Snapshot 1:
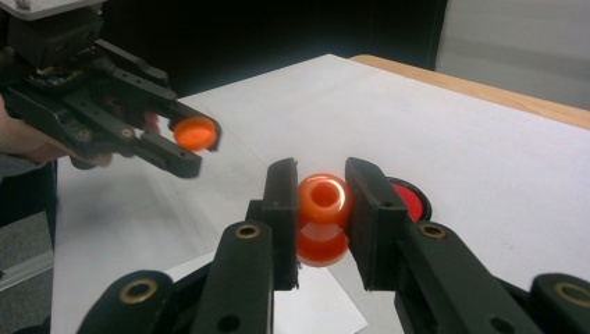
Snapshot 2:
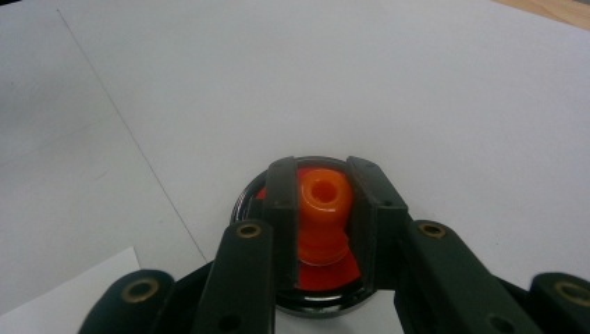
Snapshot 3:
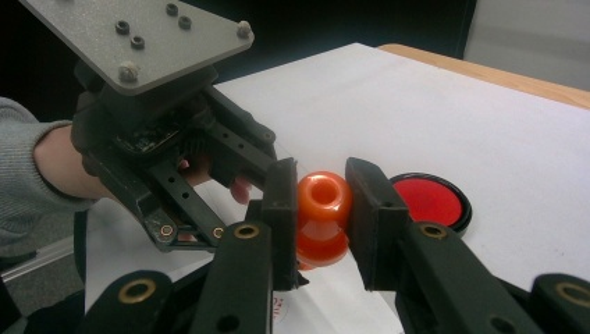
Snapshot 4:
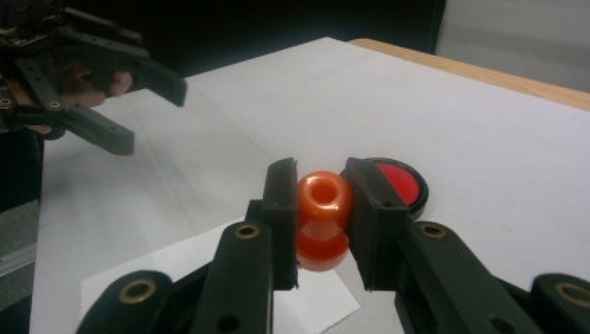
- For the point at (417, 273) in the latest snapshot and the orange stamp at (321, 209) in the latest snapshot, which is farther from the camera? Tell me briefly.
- It would be the orange stamp at (321, 209) in the latest snapshot.
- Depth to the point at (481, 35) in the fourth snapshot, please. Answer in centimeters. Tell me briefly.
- Close to 145.3 centimeters.
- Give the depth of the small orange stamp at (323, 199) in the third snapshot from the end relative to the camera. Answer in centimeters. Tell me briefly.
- Close to 9.8 centimeters.
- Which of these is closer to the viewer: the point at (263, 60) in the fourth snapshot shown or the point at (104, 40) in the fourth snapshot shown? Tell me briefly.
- The point at (104, 40) in the fourth snapshot shown is in front.
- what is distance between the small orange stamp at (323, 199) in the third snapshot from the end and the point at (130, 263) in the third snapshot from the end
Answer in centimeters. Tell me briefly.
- Approximately 8.9 centimeters.
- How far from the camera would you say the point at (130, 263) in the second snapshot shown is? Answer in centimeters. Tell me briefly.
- 12.7 centimeters.
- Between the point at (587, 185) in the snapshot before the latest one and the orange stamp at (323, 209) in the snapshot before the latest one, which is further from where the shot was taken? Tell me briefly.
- That would be the point at (587, 185) in the snapshot before the latest one.
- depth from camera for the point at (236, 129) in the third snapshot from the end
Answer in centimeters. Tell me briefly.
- That's 17.3 centimeters.
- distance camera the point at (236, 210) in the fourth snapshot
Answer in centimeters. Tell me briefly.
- It's 24.4 centimeters away.
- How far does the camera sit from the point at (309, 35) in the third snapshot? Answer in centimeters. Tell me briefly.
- Depth: 84.8 centimeters.
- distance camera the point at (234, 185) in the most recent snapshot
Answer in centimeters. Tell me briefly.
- I'd estimate 26.8 centimeters.
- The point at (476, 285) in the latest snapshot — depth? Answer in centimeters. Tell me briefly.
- About 5.4 centimeters from the camera.
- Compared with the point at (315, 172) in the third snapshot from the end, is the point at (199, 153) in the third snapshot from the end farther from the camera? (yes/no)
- yes
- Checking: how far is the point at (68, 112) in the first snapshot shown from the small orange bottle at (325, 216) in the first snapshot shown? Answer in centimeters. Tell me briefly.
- About 17.3 centimeters.
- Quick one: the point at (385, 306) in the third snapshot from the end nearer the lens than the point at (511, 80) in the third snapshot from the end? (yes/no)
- yes
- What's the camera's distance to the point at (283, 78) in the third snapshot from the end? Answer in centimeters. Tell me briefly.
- About 20.1 centimeters from the camera.
